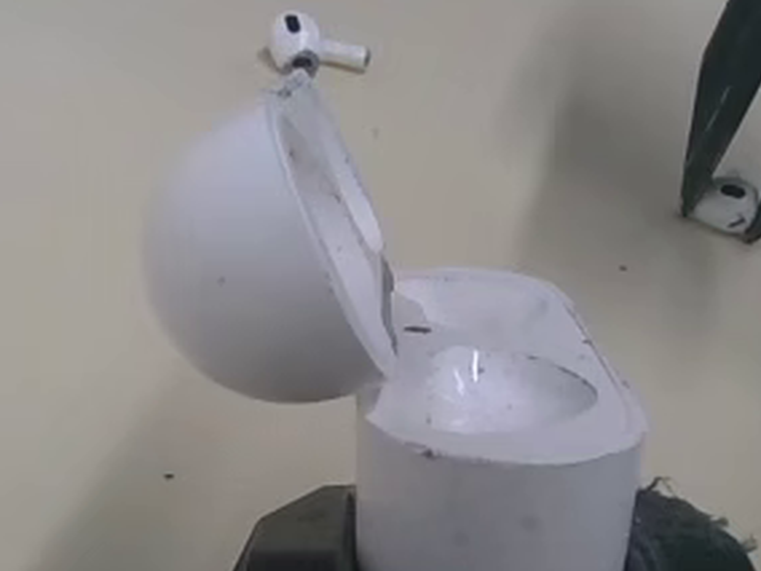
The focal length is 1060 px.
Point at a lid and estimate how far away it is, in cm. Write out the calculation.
Pixel: (266, 272)
Edges: (208, 135), (327, 399)
Span in pixels = √((327 − 208)² + (399 − 135)²) = 290 px
Physical span ≈ 2.1 cm
Depth = focal length × physical span ÷ span in pixels = 1060 × 2.1 ÷ 290 = 7.7 cm
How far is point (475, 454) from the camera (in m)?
0.069
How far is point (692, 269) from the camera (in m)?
0.284
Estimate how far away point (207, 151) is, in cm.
7.5
